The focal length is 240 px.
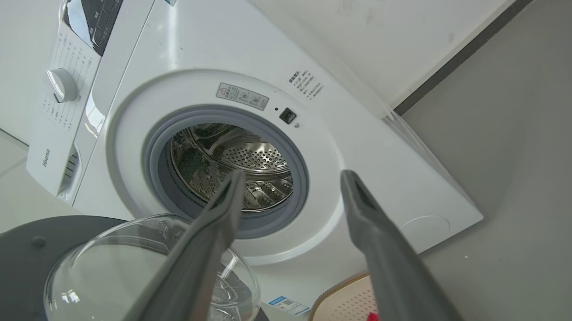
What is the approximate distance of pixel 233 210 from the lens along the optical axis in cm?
9.5

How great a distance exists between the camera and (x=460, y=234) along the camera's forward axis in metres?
0.556

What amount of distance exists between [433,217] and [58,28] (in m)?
0.756

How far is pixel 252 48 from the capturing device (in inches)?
13.74

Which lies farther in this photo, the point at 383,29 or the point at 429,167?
the point at 383,29

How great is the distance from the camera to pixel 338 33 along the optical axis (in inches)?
34.09

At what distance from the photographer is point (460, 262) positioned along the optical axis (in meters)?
0.522

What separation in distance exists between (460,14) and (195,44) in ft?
2.956

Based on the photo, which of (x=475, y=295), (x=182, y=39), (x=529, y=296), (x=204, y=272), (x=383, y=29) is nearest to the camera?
(x=204, y=272)

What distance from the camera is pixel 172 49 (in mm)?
357

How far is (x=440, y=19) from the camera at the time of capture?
80.8 cm

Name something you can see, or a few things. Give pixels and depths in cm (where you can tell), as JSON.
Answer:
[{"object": "door", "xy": [4, 265]}, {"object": "washing machine", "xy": [368, 151], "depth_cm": 42.8}]

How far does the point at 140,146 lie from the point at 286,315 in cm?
76.7

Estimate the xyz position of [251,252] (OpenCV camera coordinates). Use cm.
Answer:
(-9.2, 24.0, 63.2)

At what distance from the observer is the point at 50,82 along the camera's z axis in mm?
392

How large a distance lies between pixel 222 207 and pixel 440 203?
525 millimetres

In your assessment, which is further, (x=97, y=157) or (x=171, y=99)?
(x=97, y=157)

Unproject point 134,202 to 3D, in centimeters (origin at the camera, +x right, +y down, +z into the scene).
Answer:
(-35.4, 9.9, 56.5)
